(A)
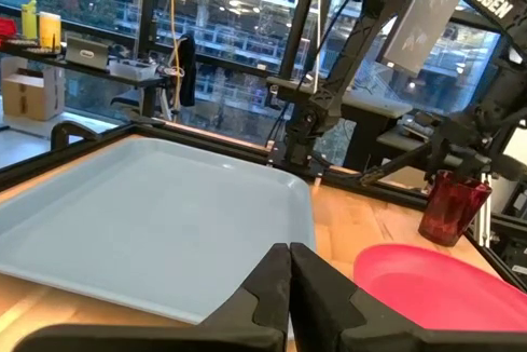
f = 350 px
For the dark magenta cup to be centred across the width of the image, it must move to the left.
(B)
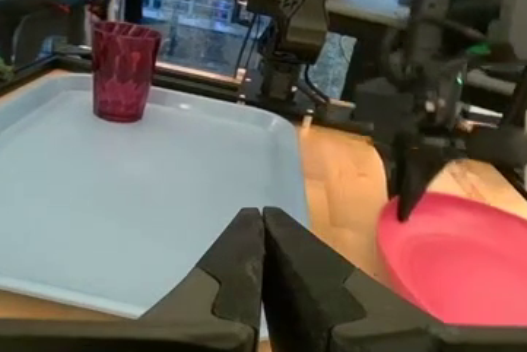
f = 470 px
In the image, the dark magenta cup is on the left.
